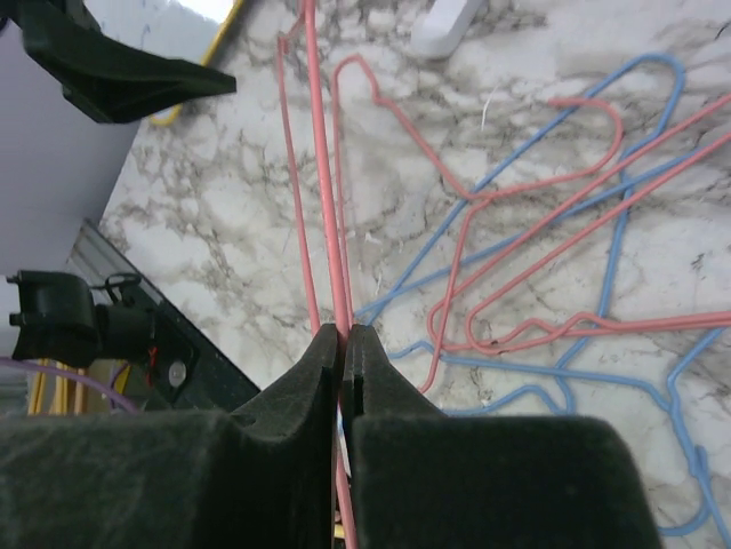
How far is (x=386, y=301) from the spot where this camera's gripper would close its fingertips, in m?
0.216

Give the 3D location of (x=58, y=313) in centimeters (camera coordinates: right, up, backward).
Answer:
(-29.8, -3.6, -42.9)

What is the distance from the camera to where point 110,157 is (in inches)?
27.31

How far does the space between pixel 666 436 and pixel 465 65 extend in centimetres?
29.8

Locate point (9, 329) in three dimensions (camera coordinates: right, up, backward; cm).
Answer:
(-32.1, -4.8, -39.8)

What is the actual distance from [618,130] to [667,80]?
4.1 cm

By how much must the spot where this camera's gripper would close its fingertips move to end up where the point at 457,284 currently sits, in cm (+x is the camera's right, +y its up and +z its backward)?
(7.4, 1.3, -18.5)

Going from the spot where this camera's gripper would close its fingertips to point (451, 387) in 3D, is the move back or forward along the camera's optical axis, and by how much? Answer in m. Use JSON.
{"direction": "forward", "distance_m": 0.172}

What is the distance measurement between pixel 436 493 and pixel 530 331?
0.287m

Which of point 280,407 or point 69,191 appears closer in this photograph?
point 280,407

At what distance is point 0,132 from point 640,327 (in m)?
0.756

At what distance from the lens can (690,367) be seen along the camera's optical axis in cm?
24.6

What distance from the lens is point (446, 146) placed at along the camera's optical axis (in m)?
0.361

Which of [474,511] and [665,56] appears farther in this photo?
[665,56]

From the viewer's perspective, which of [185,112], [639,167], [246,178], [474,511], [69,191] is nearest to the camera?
[474,511]

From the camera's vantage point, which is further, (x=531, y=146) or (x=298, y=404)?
(x=531, y=146)

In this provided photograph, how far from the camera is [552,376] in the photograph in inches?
11.22

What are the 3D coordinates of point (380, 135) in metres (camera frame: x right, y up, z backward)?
(0.012, 0.126, -0.401)

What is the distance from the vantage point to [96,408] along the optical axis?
57.8cm

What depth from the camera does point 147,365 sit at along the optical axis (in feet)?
1.727

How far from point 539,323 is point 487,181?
11.2 centimetres

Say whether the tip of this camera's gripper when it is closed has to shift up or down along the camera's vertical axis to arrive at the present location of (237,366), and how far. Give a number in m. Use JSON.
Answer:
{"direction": "down", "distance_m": 0.072}

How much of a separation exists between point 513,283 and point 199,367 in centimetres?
34.9

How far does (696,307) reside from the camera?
0.819 feet

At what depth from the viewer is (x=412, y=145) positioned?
37.9 cm

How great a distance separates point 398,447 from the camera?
0.033 metres

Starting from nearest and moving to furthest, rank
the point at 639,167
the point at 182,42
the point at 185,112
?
the point at 639,167 → the point at 182,42 → the point at 185,112
